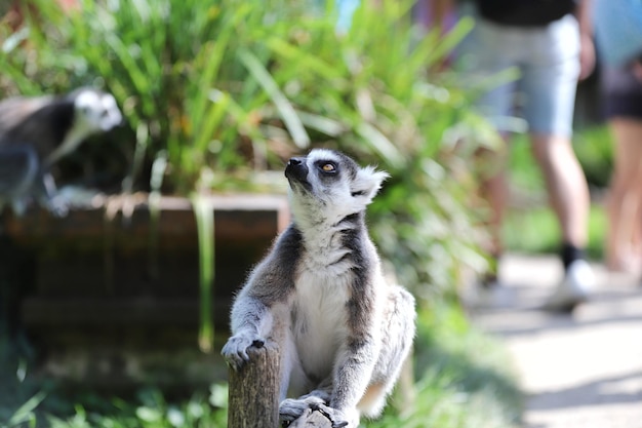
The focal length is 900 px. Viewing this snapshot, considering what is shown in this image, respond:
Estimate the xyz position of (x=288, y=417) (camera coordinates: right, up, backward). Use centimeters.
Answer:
(-8, -49, -215)

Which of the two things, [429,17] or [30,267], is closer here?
[30,267]

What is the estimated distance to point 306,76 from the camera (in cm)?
470

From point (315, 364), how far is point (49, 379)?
76.2 inches

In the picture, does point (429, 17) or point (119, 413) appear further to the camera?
point (429, 17)

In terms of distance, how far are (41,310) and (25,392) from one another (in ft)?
1.42

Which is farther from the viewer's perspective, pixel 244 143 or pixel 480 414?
pixel 244 143

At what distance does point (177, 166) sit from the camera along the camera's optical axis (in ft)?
13.6

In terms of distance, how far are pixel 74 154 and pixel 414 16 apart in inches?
173

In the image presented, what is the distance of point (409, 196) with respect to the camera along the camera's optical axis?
15.9 ft

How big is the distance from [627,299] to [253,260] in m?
3.60

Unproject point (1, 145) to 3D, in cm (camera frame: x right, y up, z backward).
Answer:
(-144, 31, -405)

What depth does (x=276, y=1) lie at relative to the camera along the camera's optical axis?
484 cm

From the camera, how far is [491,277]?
20.8ft

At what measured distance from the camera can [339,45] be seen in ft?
15.6

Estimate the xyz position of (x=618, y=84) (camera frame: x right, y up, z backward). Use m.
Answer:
(2.22, 0.96, -6.69)

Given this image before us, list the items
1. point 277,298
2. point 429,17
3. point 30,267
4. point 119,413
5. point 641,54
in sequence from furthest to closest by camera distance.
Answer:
1. point 429,17
2. point 641,54
3. point 30,267
4. point 119,413
5. point 277,298

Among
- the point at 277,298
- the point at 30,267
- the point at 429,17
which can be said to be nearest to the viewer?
the point at 277,298

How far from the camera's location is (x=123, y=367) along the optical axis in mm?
4066

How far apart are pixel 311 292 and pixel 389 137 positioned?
104 inches

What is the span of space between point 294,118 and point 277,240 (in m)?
1.89

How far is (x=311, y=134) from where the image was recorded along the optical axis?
4770mm

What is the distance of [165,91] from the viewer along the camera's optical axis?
4.23 m
